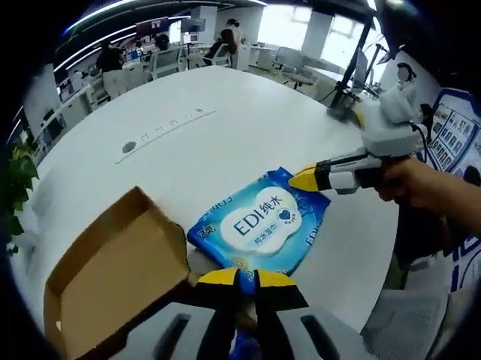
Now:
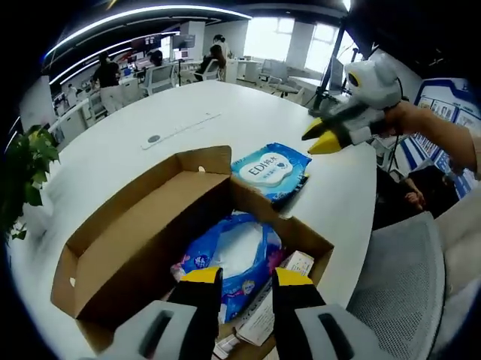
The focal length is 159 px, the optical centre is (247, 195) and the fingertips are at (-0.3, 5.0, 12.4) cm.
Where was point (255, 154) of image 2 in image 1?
[248, 189]
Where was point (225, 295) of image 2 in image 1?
out of view
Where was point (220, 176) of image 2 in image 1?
[177, 267]
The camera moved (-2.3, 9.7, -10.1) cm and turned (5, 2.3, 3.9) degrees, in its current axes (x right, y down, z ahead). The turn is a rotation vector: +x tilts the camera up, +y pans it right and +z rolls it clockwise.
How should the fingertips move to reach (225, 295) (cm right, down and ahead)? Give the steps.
In image 1: out of view, so can't triangulate
Estimated depth ~ 15.2 cm
Right of the camera ~ -2.6 cm
Down from the camera ~ 11.1 cm
From the fingertips = (right, down, depth) - fingertips = (-2.6, 11.1, 15.2) - (-0.3, 5.0, 12.4) = (-2.3, 6.1, 2.8) cm
Between the fingers? no
